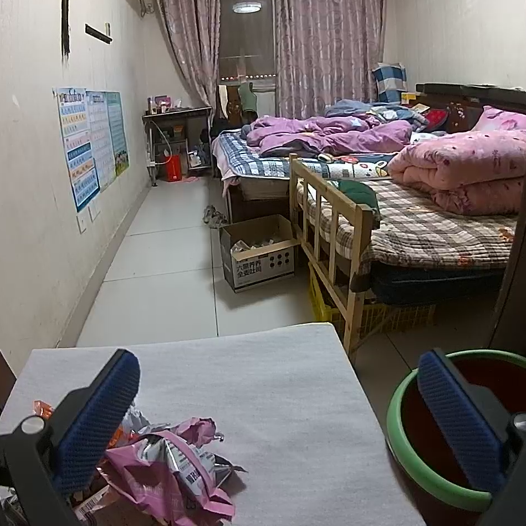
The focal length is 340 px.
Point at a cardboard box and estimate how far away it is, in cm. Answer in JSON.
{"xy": [258, 265], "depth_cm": 142.8}
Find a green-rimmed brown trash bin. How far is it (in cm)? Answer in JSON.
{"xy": [452, 508], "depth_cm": 24.3}
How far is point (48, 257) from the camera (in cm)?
105.4
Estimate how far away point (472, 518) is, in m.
0.232
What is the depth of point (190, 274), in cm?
161.8
